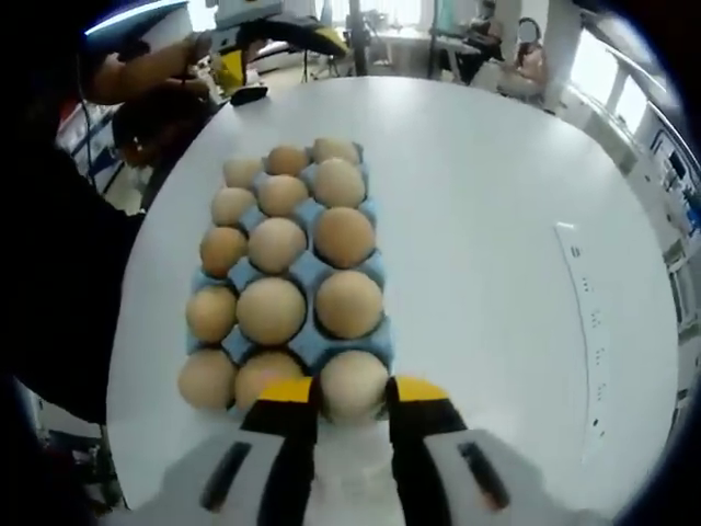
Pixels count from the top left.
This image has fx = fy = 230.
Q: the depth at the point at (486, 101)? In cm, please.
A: Depth: 34.9 centimetres.
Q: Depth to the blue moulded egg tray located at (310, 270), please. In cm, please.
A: The camera is 14.2 centimetres from the blue moulded egg tray located at (310, 270).
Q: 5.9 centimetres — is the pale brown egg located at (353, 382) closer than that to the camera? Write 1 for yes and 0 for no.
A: 0
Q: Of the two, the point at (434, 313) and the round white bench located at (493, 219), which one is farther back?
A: The more distant is the round white bench located at (493, 219).
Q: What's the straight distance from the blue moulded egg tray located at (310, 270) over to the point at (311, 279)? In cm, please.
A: Estimated: 0.6 centimetres.
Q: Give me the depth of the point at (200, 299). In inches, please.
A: Its depth is about 4.8 inches.
